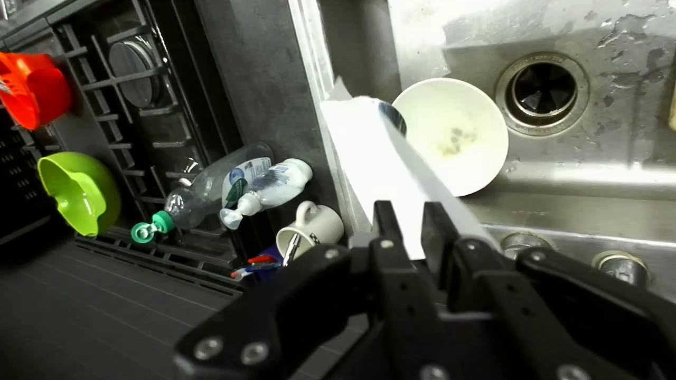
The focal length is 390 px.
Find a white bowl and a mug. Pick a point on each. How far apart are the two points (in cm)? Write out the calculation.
White bowl: at (456, 127), depth: about 57.4 cm
Mug: at (318, 227), depth: about 59.9 cm
Offset in the image plane: about 25.6 cm
Depth offset = 59.9 - 57.4 = 2.5 cm
Distance = sqrt(offset in the image plane^2 + depth offset^2) = sqrt(25.6^2 + 2.5^2) = 25.7 cm
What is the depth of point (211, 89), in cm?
64.0
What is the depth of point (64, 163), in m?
0.75
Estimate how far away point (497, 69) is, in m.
0.54
